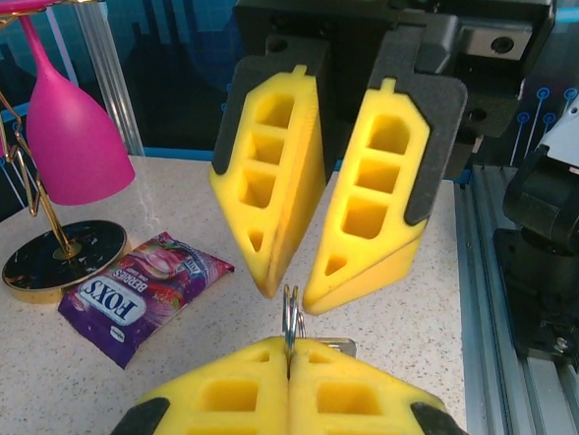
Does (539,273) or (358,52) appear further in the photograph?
(539,273)

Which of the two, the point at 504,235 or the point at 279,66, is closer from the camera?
the point at 279,66

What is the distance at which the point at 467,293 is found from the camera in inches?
16.56

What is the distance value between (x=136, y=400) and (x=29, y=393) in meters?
0.105

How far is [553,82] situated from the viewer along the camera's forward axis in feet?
1.898

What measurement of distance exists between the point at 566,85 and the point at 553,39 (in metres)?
0.071

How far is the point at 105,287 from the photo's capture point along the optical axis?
420mm

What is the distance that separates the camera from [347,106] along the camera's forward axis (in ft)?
0.472

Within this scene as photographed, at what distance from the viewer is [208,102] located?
78.4 centimetres

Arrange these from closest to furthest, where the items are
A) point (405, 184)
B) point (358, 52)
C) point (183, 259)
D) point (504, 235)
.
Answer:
point (405, 184) → point (358, 52) → point (183, 259) → point (504, 235)

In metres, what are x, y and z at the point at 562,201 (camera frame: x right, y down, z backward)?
(0.232, -0.014, -0.325)

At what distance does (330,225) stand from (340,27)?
0.200 feet

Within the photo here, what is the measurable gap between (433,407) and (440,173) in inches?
2.21

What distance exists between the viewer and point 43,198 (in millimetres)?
448

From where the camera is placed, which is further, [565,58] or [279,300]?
[565,58]

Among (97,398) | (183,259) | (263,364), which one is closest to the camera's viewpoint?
(263,364)

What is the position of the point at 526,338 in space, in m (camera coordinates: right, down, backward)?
(0.220, 0.112, -0.354)

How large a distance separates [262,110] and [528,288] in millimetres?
396

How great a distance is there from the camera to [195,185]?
68.7cm

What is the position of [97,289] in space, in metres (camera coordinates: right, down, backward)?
(-0.214, 0.081, -0.420)

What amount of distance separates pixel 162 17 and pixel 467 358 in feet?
2.449

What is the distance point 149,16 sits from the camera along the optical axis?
72.5 cm

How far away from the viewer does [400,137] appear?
0.105m
